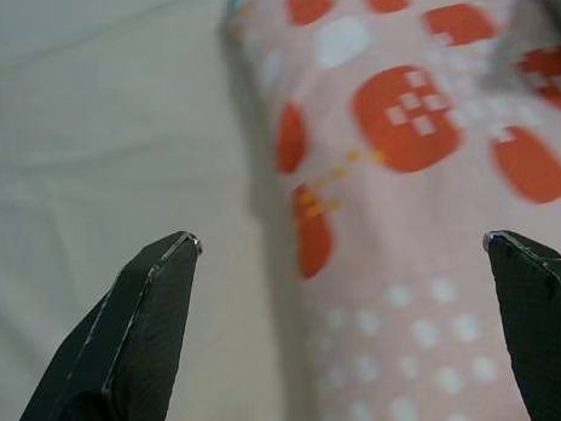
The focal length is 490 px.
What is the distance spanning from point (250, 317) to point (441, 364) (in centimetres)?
22.0

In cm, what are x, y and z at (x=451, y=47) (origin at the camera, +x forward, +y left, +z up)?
(36.3, -13.0, 12.4)

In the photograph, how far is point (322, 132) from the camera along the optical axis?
35.9cm

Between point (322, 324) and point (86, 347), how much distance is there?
0.819ft

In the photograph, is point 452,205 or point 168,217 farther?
point 168,217

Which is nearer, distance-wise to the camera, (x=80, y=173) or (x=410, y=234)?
(x=410, y=234)

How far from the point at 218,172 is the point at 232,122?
0.074 metres

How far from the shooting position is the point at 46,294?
0.525m

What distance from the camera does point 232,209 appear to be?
51.7 cm

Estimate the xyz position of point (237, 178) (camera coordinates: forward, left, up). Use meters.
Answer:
(0.539, 0.046, 0.035)

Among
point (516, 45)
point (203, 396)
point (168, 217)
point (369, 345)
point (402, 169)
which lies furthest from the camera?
point (168, 217)

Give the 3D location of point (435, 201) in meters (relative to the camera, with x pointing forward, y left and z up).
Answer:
(0.294, -0.095, 0.005)

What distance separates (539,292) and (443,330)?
0.607ft

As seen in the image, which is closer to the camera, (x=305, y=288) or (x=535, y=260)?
(x=535, y=260)

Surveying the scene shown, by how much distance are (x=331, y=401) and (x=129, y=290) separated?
0.237 metres

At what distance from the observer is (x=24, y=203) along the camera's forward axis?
1.991 feet

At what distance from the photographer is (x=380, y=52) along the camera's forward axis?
0.375 metres

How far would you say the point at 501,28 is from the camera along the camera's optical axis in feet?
1.206

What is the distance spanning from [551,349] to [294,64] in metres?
0.363

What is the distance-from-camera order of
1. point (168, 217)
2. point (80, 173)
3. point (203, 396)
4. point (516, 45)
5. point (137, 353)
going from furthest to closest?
point (80, 173) → point (168, 217) → point (203, 396) → point (516, 45) → point (137, 353)

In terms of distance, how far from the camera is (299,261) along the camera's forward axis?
350 mm

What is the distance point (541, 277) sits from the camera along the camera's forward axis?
0.283 ft

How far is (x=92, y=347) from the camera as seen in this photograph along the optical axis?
74mm
